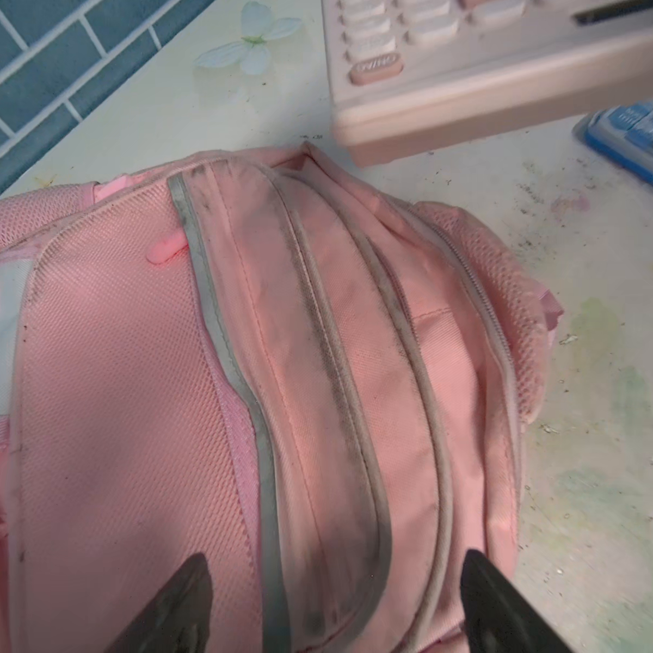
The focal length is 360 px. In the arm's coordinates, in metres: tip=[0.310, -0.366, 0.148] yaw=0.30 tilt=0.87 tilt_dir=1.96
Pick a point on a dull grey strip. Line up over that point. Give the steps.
Dull grey strip: at (276, 604)
Going straight down, the gripper lands at: (339, 556)
Offset right in the image ~ -0.022 m
Offset up in the image ~ -0.013 m
Image right, in the arm's axes = (cos(yaw), sin(yaw)) = (cos(0.30), sin(0.30)) = (0.955, 0.296)
Image up, in the arm's axes = (-sin(yaw), cos(yaw)) = (-0.296, 0.955)
Move = offset right * image right + offset up * image up = -0.022 * (0.955, 0.296) + (-0.013) * (-0.296, 0.955) = (-0.017, -0.019) m
Goal = tip + move = (0.310, -0.366) + (-0.017, -0.019) = (0.293, -0.385) m
Length of the move = sqrt((-0.017)**2 + (-0.019)**2) = 0.025 m
Lined up before the move (within 0.02 m)? 0.025 >= 0.02, so no
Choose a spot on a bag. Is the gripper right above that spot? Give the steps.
Bag: at (189, 384)
Going straight down, the gripper lands at: (339, 556)
Offset right in the image ~ -0.064 m
Offset up in the image ~ 0.061 m
Image right, in the arm's axes = (cos(yaw), sin(yaw)) = (cos(0.30), sin(0.30)) = (0.955, 0.296)
Image up, in the arm's axes = (-sin(yaw), cos(yaw)) = (-0.296, 0.955)
Move = offset right * image right + offset up * image up = -0.064 * (0.955, 0.296) + 0.061 * (-0.296, 0.955) = (-0.079, 0.039) m
Goal = tip + move = (0.310, -0.366) + (-0.079, 0.039) = (0.231, -0.327) m
Length of the move = sqrt((-0.079)**2 + 0.039**2) = 0.088 m
Lined up (within 0.02 m)? 0.088 >= 0.02, so no
